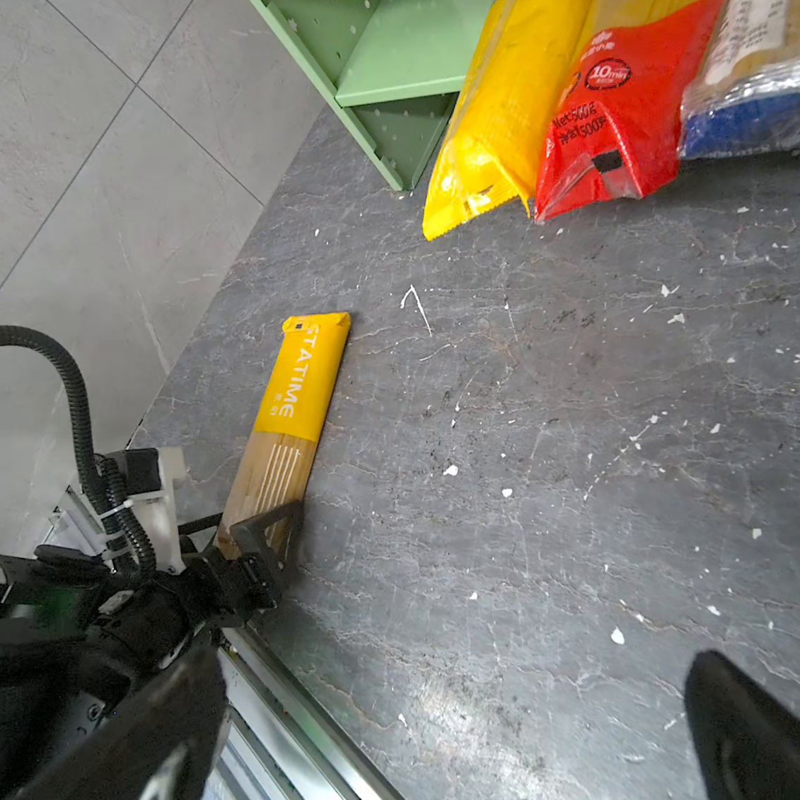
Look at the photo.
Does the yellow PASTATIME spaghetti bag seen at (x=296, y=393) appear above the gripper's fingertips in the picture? Yes.
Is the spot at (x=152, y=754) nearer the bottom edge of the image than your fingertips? Yes.
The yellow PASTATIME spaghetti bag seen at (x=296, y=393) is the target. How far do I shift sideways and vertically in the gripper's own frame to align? Left 0.153 m, down 0.120 m.
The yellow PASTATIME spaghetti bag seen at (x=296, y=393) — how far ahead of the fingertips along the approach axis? 0.362 m.
